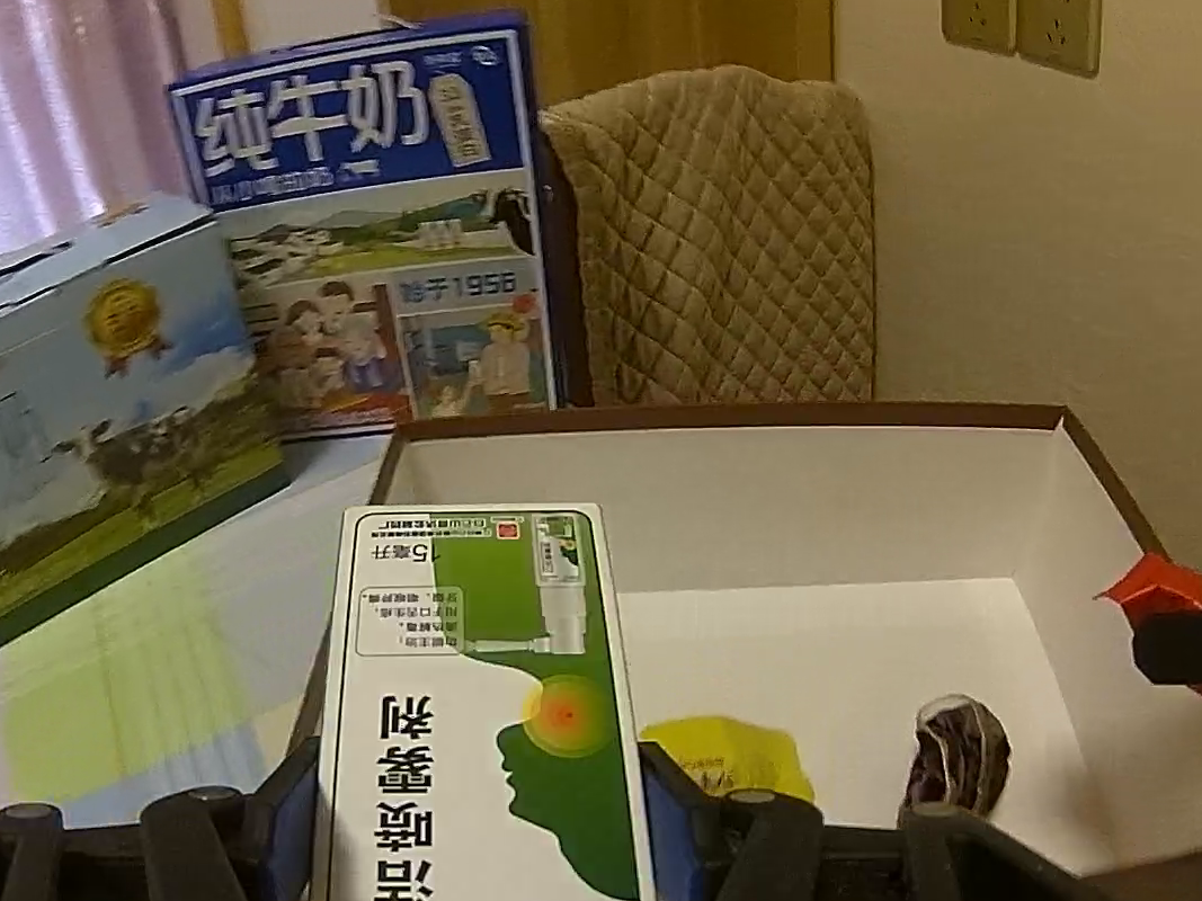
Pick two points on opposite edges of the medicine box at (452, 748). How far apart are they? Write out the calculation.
Real size ≈ 4.8 cm
Opposite edges: (324, 740), (638, 760)
Size in pixels = √((638 - 324)² + (760 - 740)²) = 315 px
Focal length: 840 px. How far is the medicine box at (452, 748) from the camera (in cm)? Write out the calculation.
Distance = focal length · real size / size in pixels = 840 · 4.8 / 315 = 12.8 cm
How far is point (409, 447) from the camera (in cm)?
40.4
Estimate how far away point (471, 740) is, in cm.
12.5
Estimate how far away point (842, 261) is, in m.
0.793
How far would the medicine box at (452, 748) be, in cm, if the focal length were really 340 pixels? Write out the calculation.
Distance = focal length · real size / size in pixels = 340 · 4.8 / 315 = 5.2 cm
